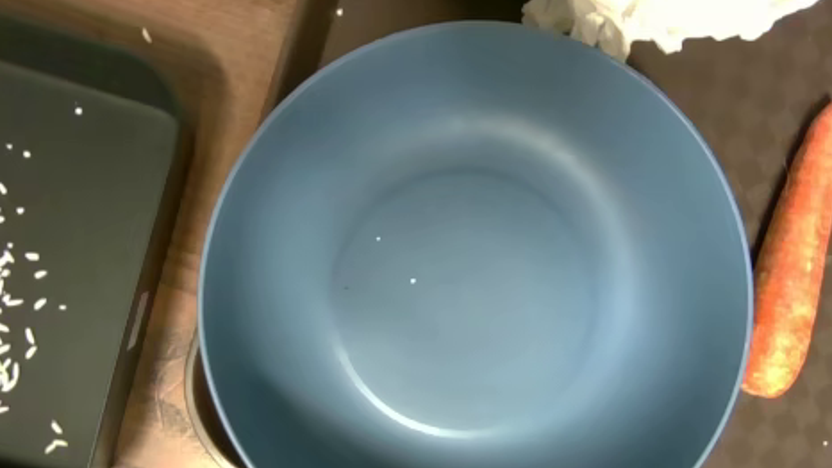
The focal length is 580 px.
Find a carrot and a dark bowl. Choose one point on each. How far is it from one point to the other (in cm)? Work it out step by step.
Carrot: pixel (793, 254), depth ≈ 24.4 cm
Dark bowl: pixel (475, 272), depth ≈ 25.2 cm
Difference in the image plane ≈ 13.4 cm
Depth difference = 25.2 − 24.4 = 0.8 cm
Straight-line distance = √(difference in the image plane² + depth difference²) = √(13.4² + 0.8²) = 13.4 cm
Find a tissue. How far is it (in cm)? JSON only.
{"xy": [611, 16], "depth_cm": 23.5}
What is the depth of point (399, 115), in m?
0.23
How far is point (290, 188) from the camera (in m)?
0.22
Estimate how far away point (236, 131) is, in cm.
24.3
